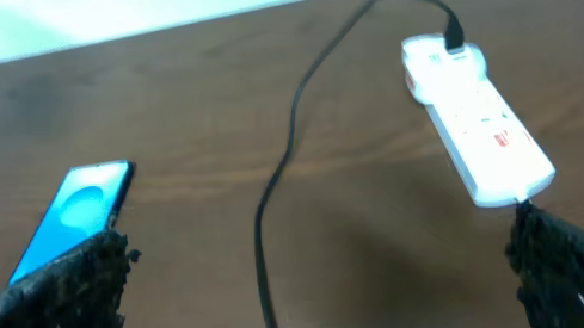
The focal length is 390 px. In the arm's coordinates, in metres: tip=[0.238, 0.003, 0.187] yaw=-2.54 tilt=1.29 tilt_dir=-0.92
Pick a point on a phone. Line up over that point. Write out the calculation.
Phone: at (84, 209)
Going straight down, the gripper lands: below the image
Error right in the image ≈ -0.236 m
Error up in the image ≈ 0.162 m
Image right, in the arm's axes = (cos(yaw), sin(yaw)) = (cos(-2.54), sin(-2.54)) = (-0.824, -0.566)
Image up, in the arm's axes = (-sin(yaw), cos(yaw)) = (0.566, -0.824)
Move = error right × image right + error up × image up = -0.236 × (-0.824, -0.566) + 0.162 × (0.566, -0.824) = (0.286, 0.000) m
Target = tip + move = (0.238, 0.003) + (0.286, 0.000) = (0.524, 0.003) m
Distance to move = √(0.286² + 0.000²) = 0.286 m
Lined up before the move (within 0.02 m)? 0.286 ≥ 0.02, so no
